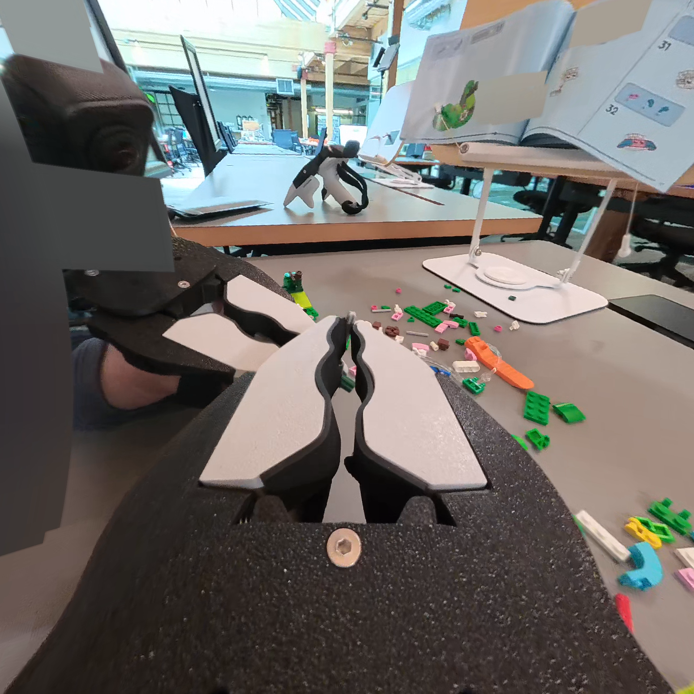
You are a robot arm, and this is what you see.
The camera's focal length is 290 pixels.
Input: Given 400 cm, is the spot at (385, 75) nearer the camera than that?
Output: No.
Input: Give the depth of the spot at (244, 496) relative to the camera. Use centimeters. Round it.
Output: 6 cm.
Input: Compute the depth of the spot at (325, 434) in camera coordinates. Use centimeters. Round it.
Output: 7 cm.
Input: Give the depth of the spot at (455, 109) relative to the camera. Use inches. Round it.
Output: 16 in.
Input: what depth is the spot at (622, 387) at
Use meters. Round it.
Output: 0.26 m.
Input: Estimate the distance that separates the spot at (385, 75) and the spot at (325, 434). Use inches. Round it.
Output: 260 in.
